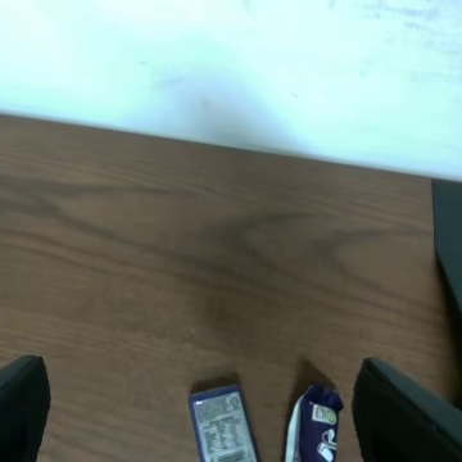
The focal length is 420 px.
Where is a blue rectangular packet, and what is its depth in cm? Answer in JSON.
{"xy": [313, 422], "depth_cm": 29.2}
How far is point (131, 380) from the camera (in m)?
0.332
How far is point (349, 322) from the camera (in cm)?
35.1
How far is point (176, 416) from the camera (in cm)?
32.0
